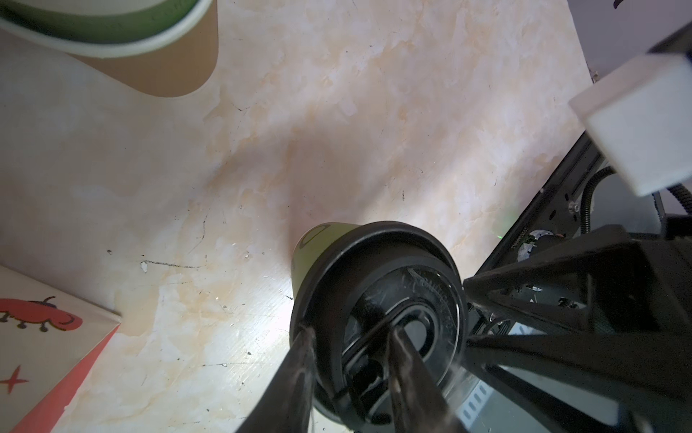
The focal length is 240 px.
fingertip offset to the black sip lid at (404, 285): right by 23 mm / up by 16 mm / forward by 13 mm
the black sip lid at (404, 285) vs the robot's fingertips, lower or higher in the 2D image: higher
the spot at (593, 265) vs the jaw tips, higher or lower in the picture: higher
